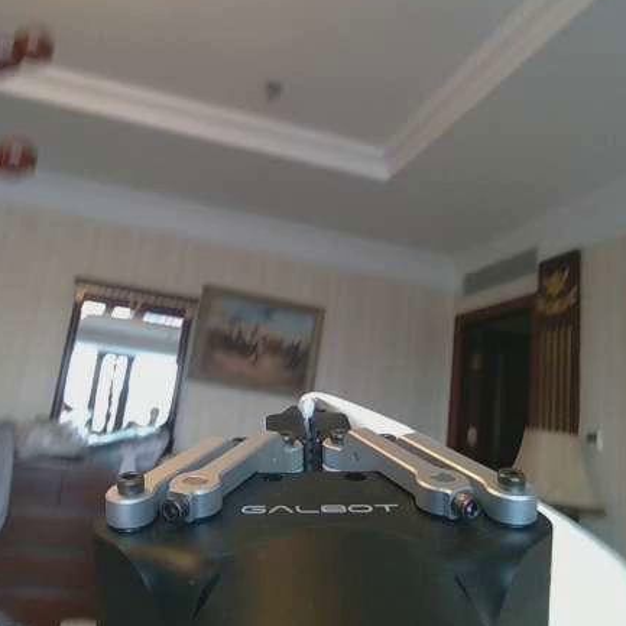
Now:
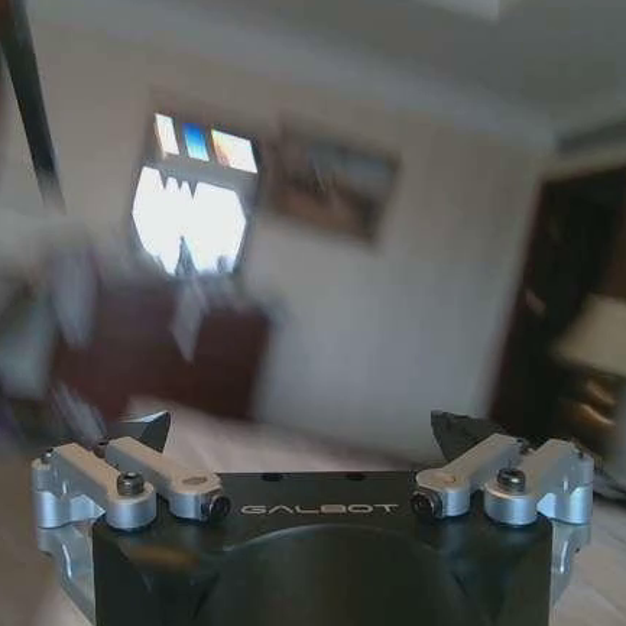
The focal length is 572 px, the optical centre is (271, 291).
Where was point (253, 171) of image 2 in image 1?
[180, 334]
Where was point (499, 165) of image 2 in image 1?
[415, 305]
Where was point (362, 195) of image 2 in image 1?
[289, 347]
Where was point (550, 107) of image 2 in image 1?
[450, 250]
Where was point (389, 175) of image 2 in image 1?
[313, 325]
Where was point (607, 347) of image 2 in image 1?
[545, 477]
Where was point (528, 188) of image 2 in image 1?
[445, 324]
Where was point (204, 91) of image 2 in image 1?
[126, 262]
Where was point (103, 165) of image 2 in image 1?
[25, 341]
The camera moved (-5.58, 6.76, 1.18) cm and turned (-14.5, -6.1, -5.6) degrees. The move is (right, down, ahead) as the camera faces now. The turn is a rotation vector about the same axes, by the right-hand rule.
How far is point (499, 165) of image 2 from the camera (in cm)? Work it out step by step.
Same point in image 1: (415, 305)
Lens distortion: small
With the camera's turn undone = (415, 305) rotated by (14.5, 6.1, 5.6) degrees = (491, 174)
Shift in y = 174 − 165 = 9 px, too small to triangulate
Depth by eye ≈ 377.0 cm
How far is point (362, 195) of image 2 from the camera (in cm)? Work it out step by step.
Same point in image 1: (289, 347)
Lens distortion: small
With the camera's turn undone = (289, 347) rotated by (14.5, 6.1, 5.6) degrees = (352, 206)
Shift in y = 206 − 195 = 11 px
Pixels from centre = 206 − 291 = -85 px
Depth = (focal length × move down − pixels from centre × move ahead) ÷ shift = (572 × 6.76 − (-85) × 1.18) ÷ 11 = (3866.72 − (-100.3)) ÷ 11 = 3967.02 ÷ 11 = 360.6 cm
